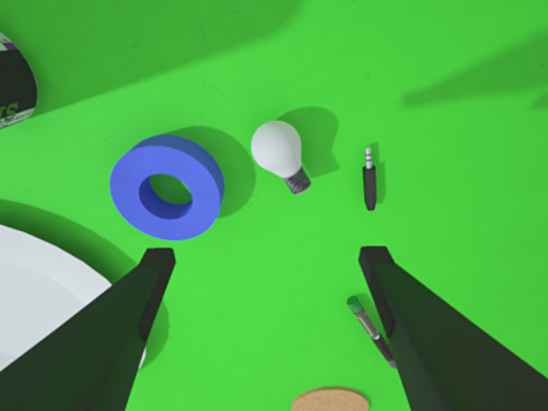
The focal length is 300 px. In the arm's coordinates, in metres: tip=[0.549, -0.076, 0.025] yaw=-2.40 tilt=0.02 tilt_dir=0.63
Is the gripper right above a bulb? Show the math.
Bulb: pixel (281, 154)
Going straight down, the gripper lands at: (270, 167)
Error right in the picture ≈ 0.005 m
Error up in the picture ≈ 0.009 m
Picture right, in the arm's axes = (cos(yaw), sin(yaw)) = (cos(-2.40), sin(-2.40)) = (-0.737, -0.675)
Picture up, in the arm's axes = (-sin(yaw), cos(yaw)) = (0.675, -0.737)
Move = error right × picture right + error up × picture up = 0.005 × (-0.737, -0.675) + 0.009 × (0.675, -0.737) = (0.002, -0.010) m
Target = tip + move = (0.549, -0.076) + (0.002, -0.010) = (0.551, -0.086) m
Distance to move = √(0.002² + (-0.010)²) = 0.010 m
Lined up (within 0.02 m)? 0.010 < 0.02, so yes
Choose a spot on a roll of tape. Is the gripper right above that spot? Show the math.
Roll of tape: pixel (153, 207)
Going straight down, the gripper lands at: (270, 167)
Error right in the picture ≈ -0.075 m
Error up in the picture ≈ -0.034 m
Picture right, in the arm's axes = (cos(yaw), sin(yaw)) = (cos(-2.40), sin(-2.40)) = (-0.737, -0.675)
Picture up, in the arm's axes = (-sin(yaw), cos(yaw)) = (0.675, -0.737)
Move = error right × picture right + error up × picture up = -0.075 × (-0.737, -0.675) + (-0.034) × (0.675, -0.737) = (0.032, 0.076) m
Target = tip + move = (0.549, -0.076) + (0.032, 0.076) = (0.581, 0.000) m
Distance to move = √(0.032² + 0.076²) = 0.082 m
Lined up (within 0.02 m)? 0.082 ≥ 0.02, so no
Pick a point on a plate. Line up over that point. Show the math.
Plate: pixel (38, 291)
Going straight down, the gripper lands at: (270, 167)
Error right in the picture ≈ -0.189 m
Error up in the picture ≈ -0.122 m
Picture right, in the arm's axes = (cos(yaw), sin(yaw)) = (cos(-2.40), sin(-2.40)) = (-0.737, -0.675)
Picture up, in the arm's axes = (-sin(yaw), cos(yaw)) = (0.675, -0.737)
Move = error right × picture right + error up × picture up = -0.189 × (-0.737, -0.675) + (-0.122) × (0.675, -0.737) = (0.057, 0.217) m
Target = tip + move = (0.549, -0.076) + (0.057, 0.217) = (0.606, 0.141) m
Distance to move = √(0.057² + 0.217²) = 0.224 m
Lined up before moving (within 0.02 m)? 0.224 ≥ 0.02, so no
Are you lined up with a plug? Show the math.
Plug: pixel (369, 181)
Going straight down, the gripper lands at: (270, 167)
Error right in the picture ≈ 0.062 m
Error up in the picture ≈ -0.017 m
Picture right, in the arm's axes = (cos(yaw), sin(yaw)) = (cos(-2.40), sin(-2.40)) = (-0.737, -0.675)
Picture up, in the arm's axes = (-sin(yaw), cos(yaw)) = (0.675, -0.737)
Move = error right × picture right + error up × picture up = 0.062 × (-0.737, -0.675) + (-0.017) × (0.675, -0.737) = (-0.057, -0.029) m
Target = tip + move = (0.549, -0.076) + (-0.057, -0.029) = (0.492, -0.105) m
Distance to move = √((-0.057)² + (-0.029)²) = 0.064 m
Lined up (within 0.02 m)? 0.064 ≥ 0.02, so no
